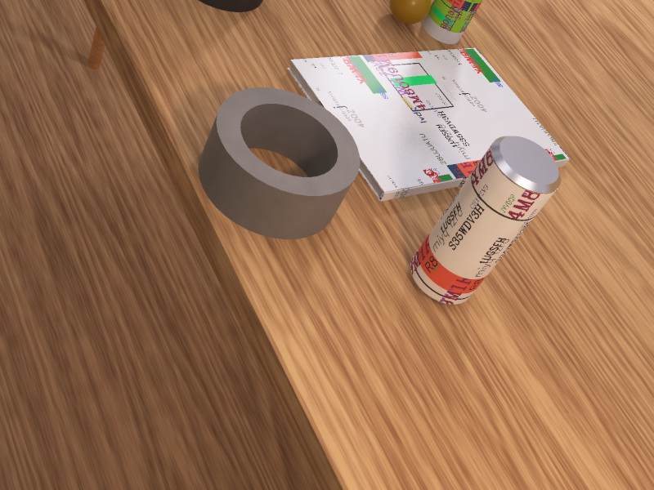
The spot at pixel (508,0) has a depth from the camera of one thousand forty-seven millimetres.
The image puts the can at (485,219) at a depth of six hundred five millimetres.
The distance between the lens and the book at (419,114) is eight hundred five millimetres.
The straight-line distance between the book at (419,114) and the can at (485,219) is two hundred twenty-five millimetres.
The distance from the camera to the spot at pixel (323,299) is six hundred twenty-nine millimetres.
The camera sees the spot at pixel (361,57) at a depth of eight hundred thirty millimetres.
Of the spot at pixel (615,94) and the spot at pixel (439,135), the one sitting further away is the spot at pixel (615,94).
